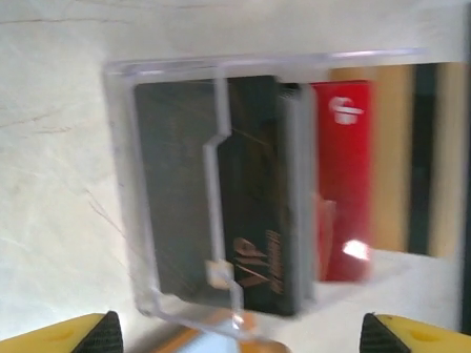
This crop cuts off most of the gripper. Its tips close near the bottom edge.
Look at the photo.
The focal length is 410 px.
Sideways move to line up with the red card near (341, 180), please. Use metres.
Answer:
0.042 m to the right.
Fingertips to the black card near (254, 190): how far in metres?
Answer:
0.064 m.
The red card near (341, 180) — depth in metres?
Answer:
0.170 m.
